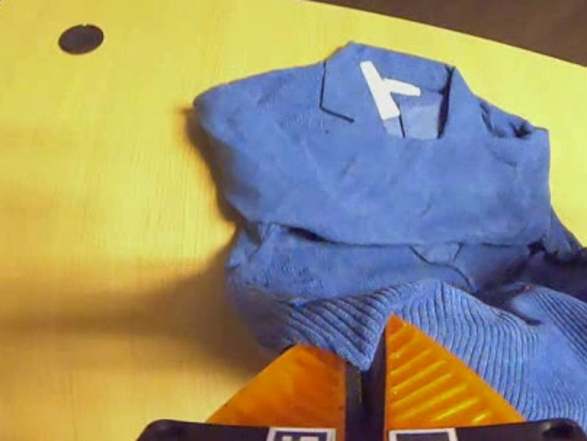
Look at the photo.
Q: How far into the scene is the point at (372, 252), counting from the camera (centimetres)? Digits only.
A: 42.6
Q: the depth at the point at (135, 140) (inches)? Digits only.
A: 18.0
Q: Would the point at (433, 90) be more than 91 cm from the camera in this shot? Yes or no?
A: no
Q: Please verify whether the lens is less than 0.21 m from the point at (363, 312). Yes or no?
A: yes
